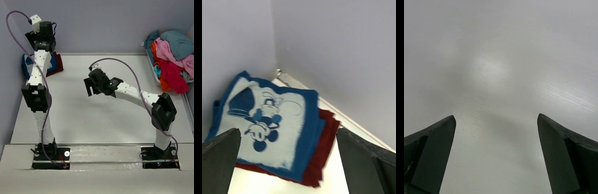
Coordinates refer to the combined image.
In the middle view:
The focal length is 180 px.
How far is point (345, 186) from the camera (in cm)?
41.4
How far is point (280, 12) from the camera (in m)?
0.357
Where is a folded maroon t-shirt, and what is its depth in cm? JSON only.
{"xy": [325, 144], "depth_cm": 41.4}
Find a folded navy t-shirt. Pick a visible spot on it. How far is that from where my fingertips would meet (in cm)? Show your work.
Where the fingertips would meet: pixel (288, 131), depth: about 14.9 cm
Folded navy t-shirt: pixel (271, 121), depth: about 38.1 cm
Forward = object depth - fingertip depth = 38.1 - 14.9 = 23.2 cm
Right of the fingertips: about -4.5 cm
Down from the fingertips: about 0.3 cm
Distance = sqrt(forward^2 + right^2 + down^2) = sqrt(23.2^2 + (-4.5)^2 + 0.3^2) = 23.6 cm
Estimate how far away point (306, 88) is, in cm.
51.7
